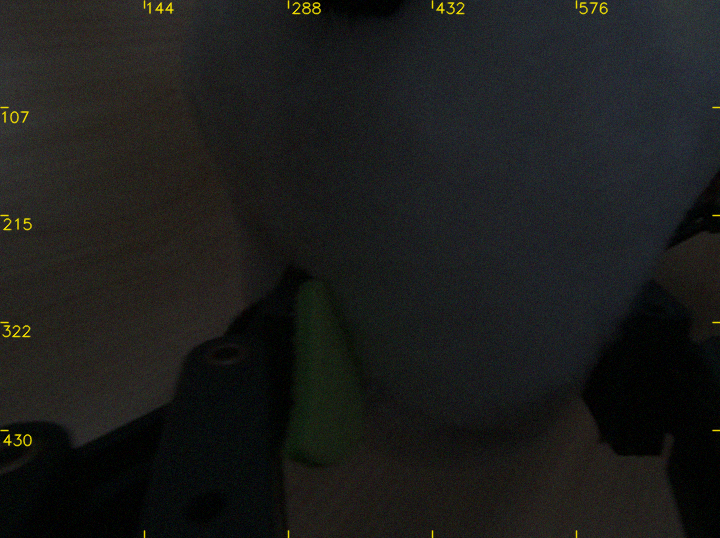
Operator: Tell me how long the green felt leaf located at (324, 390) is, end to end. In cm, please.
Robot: 2.7
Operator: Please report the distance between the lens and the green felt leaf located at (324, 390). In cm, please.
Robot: 7.4
